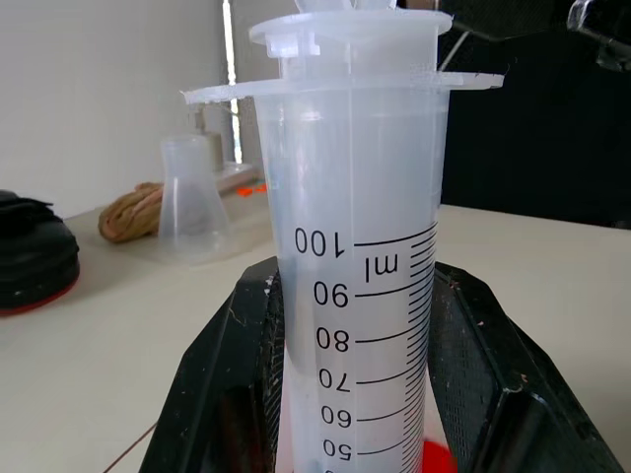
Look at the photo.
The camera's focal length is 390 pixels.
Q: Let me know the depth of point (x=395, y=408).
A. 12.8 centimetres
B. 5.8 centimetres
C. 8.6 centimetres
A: C
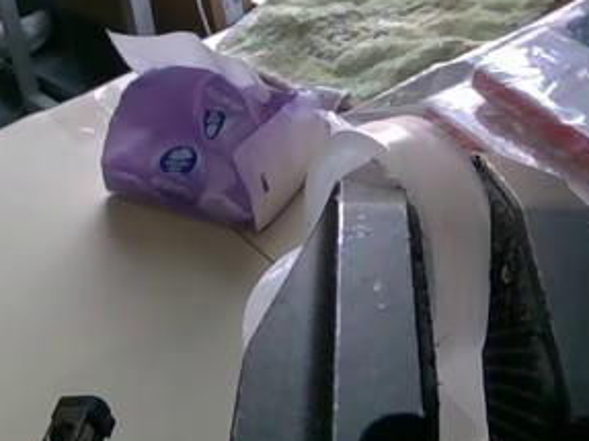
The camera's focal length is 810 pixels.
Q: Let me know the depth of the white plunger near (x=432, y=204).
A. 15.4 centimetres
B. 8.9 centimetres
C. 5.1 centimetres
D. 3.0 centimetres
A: B
